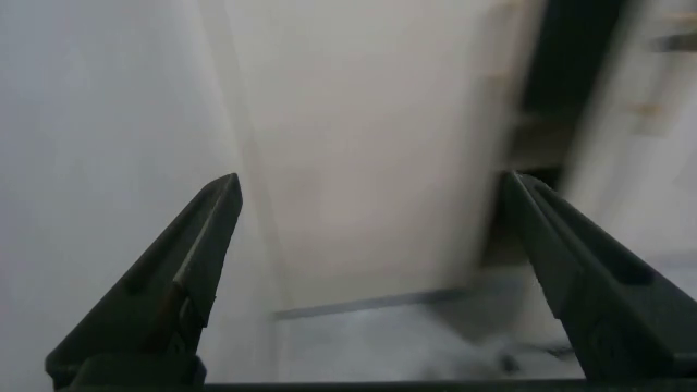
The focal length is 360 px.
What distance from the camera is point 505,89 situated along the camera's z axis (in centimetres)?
49.1

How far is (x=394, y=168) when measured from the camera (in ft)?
1.894

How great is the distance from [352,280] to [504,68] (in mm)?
500

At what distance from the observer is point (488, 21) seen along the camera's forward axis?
42.1 cm

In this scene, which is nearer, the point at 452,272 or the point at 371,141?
the point at 371,141

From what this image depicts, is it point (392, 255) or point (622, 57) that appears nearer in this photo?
point (622, 57)

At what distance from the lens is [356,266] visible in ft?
2.402

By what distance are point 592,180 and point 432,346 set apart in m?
0.494

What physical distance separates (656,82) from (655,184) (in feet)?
0.655

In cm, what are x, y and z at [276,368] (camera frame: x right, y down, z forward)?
(-15.5, 36.0, 75.3)

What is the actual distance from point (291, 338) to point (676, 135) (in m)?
0.819

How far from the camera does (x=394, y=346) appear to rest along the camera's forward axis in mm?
823

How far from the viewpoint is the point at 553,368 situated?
2.593ft

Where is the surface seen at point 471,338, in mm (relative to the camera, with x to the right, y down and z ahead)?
(292, 332, 846)

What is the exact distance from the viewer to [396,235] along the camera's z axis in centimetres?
68.5

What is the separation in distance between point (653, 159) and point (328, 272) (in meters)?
0.596

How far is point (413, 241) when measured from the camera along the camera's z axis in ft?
2.302

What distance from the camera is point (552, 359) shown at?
80.8cm

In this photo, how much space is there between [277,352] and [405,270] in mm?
338

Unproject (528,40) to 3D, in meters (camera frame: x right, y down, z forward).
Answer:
(0.224, -0.198, 0.441)

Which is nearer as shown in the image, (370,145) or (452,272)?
(370,145)
